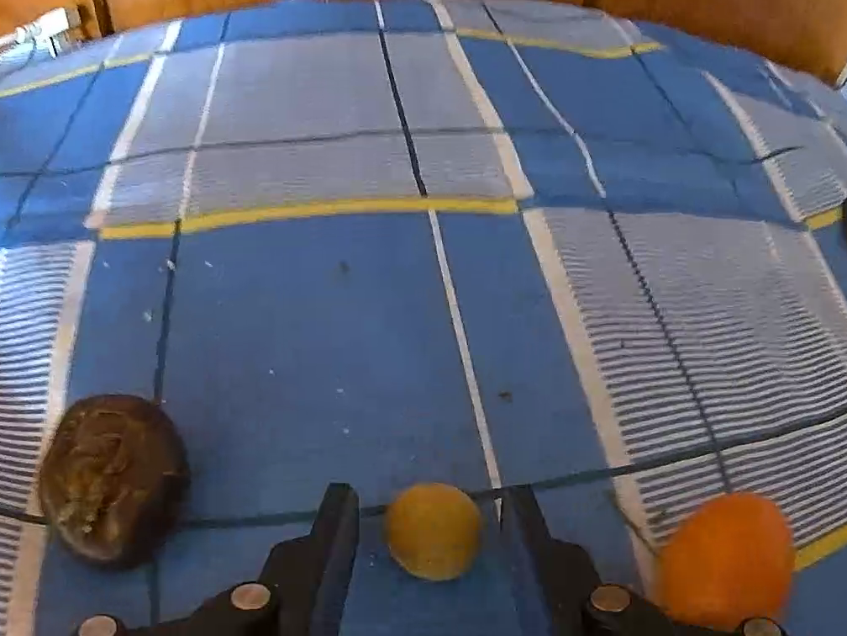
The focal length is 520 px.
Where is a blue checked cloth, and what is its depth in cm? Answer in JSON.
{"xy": [348, 315], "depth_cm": 16.1}
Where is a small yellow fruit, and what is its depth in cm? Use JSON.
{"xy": [434, 530], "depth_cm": 11.5}
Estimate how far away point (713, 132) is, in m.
0.252
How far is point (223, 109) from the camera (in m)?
0.211
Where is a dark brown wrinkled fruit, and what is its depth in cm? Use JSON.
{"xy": [114, 479], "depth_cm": 10.5}
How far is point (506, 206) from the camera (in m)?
0.194
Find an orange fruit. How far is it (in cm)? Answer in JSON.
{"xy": [726, 559], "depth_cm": 10.2}
